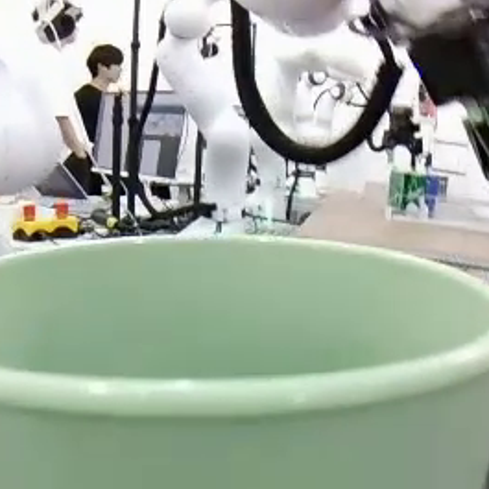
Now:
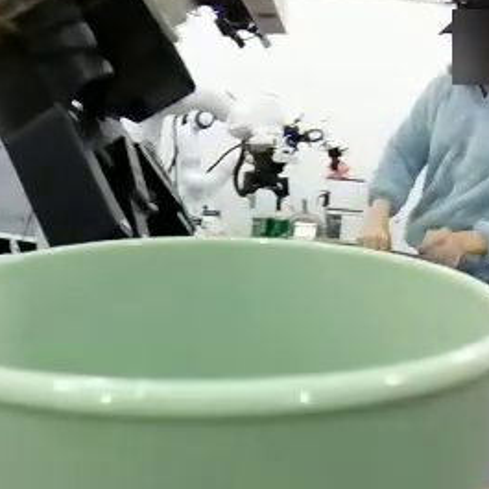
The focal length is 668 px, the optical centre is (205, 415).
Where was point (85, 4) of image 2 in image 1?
out of view
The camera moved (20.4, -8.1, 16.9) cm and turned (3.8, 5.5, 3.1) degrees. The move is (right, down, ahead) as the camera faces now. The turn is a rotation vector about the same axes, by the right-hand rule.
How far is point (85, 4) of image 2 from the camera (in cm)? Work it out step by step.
Same point in image 1: out of view, so can't triangulate
Depth ≈ 24.9 cm
